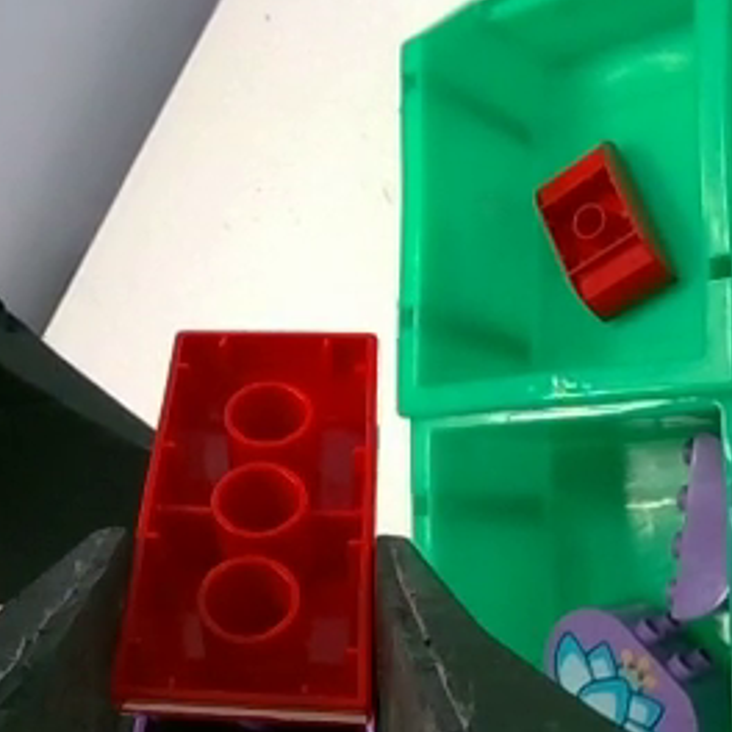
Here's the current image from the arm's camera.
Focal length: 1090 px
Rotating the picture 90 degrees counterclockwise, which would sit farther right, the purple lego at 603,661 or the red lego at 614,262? the purple lego
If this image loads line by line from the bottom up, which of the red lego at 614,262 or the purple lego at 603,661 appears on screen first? the purple lego
